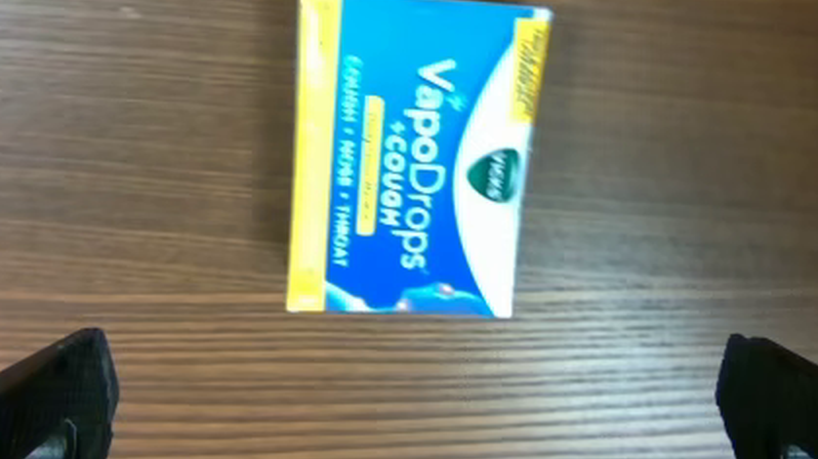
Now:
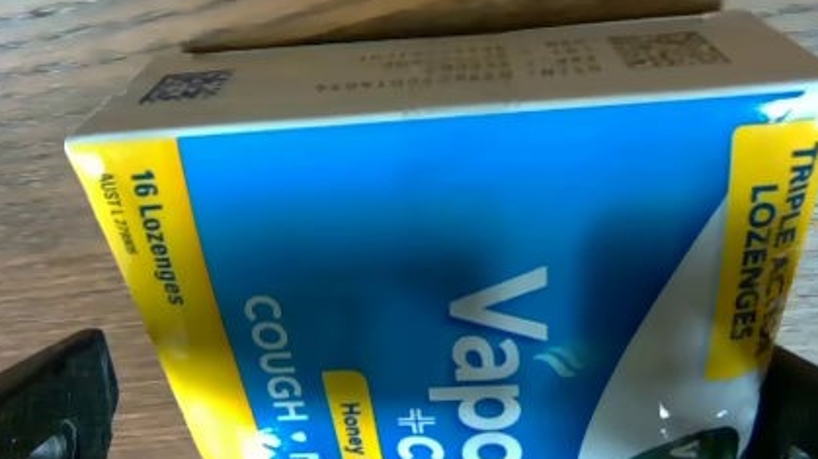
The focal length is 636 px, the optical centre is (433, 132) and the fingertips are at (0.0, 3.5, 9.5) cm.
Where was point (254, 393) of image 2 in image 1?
[338, 103]
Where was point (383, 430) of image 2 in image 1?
[383, 131]
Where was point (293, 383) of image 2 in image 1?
[354, 100]
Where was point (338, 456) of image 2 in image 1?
[361, 144]
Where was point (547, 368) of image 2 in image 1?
[451, 106]
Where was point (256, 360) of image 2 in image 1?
[343, 86]
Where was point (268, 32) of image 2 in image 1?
out of view
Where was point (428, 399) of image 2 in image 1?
[403, 115]
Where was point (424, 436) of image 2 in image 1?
[399, 136]
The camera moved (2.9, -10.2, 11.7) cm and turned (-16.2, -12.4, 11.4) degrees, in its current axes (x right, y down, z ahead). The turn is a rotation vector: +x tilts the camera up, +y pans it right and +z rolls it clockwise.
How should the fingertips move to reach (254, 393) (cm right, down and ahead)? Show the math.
Match in image 1: (338, 103)
Lens distortion: small
Without the rotation = (338, 103) rotated by (16.2, 12.4, -11.4) degrees = (453, -76)
Shift in y = -76 - 393 = -469 px
Pixels from centre = -76 - 132 = -208 px
Depth = (focal length · move down - pixels from centre · move ahead) / shift = (636 · (-10.2) - (-208) · 11.7) / (-469) = (-6487.2 - (-2433.6)) / (-469) = -4053.6 / (-469) = 8.6 cm
Right of the camera = (x - centre x) · depth / focal length = (254 - 433) · 8.6 / 636 = -2.4 cm
Down from the camera = (y - centre y) · depth / focal length = (393 - 132) · 8.6 / 636 = 3.5 cm
From the fingertips = (right, down, depth) - fingertips = (-2.4, 3.5, 8.6) - (0.0, 3.5, 9.5) = (-2.4, 0.0, -0.9) cm
Between the fingers? maybe
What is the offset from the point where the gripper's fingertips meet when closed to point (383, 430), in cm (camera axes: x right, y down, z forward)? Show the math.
Match in image 1: (383, 131)
Lens distortion: small
Without the rotation = (383, 131) rotated by (16.2, 12.4, -11.4) degrees = (504, -58)
Shift in y = -58 - 430 = -488 px
Pixels from centre = -58 - 132 = -190 px
Depth = (focal length · move down - pixels from centre · move ahead) / shift = (636 · (-10.2) - (-190) · 11.7) / (-488) = (-6487.2 - (-2223)) / (-488) = -4264.2 / (-488) = 8.7 cm
Right of the camera = (x - centre x) · depth / focal length = (383 - 433) · 8.7 / 636 = -0.7 cm
Down from the camera = (y - centre y) · depth / focal length = (430 - 132) · 8.7 / 636 = 4.1 cm
From the fingertips = (right, down, depth) - fingertips = (-0.7, 4.1, 8.7) - (0.0, 3.5, 9.5) = (-0.7, 0.6, -0.8) cm
Between the fingers? yes
